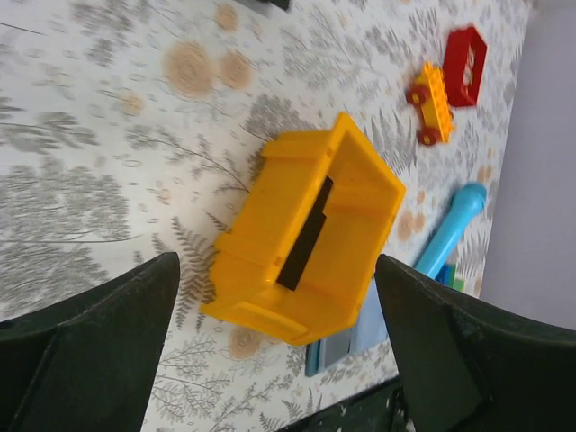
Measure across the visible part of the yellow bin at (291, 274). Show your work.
True size ~ 18.9 cm
Edges: (266, 333), (349, 116)
Size in the image = sqrt((349 - 266)**2 + (333 - 116)**2) = 232 px
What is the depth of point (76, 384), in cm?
7.4
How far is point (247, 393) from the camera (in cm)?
34.6
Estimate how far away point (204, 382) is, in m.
0.31
